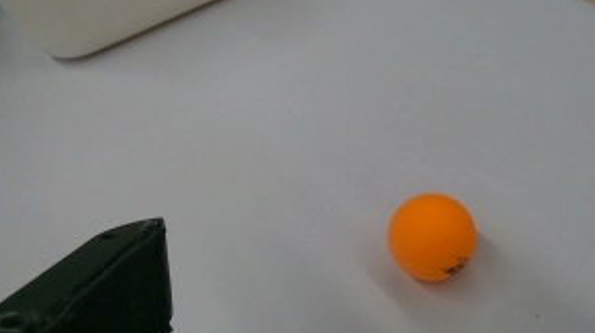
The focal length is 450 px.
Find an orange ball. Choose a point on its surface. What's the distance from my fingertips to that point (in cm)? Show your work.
Where the fingertips would meet: at (375, 225), depth ≈ 11.2 cm
Orange ball: at (432, 231), depth ≈ 19.4 cm
Forward = object depth - fingertip depth = 19.4 - 11.2 = 8.2 cm
Right of the fingertips ≈ 3.1 cm
Down from the fingertips ≈ 0.7 cm
Straight-line distance = √(forward² + right² + down²) = √(8.2² + 3.1² + 0.7²) = 8.8 cm
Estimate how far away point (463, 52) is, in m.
0.32
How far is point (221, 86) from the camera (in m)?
0.31
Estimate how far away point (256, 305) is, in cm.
21.3
